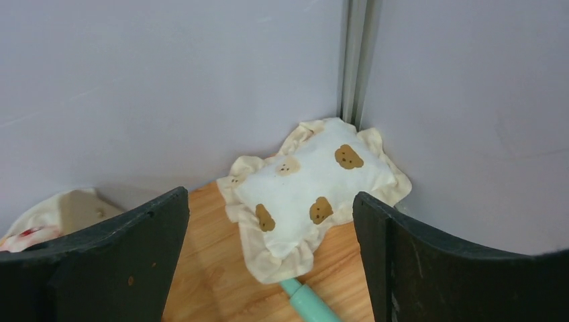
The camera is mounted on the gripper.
**Question:** In 3D, how far are the fingertips from the cream fabric at 289,191? Roughly is fine.
**Answer:** The separation between the fingertips and the cream fabric at 289,191 measures 23 centimeters.

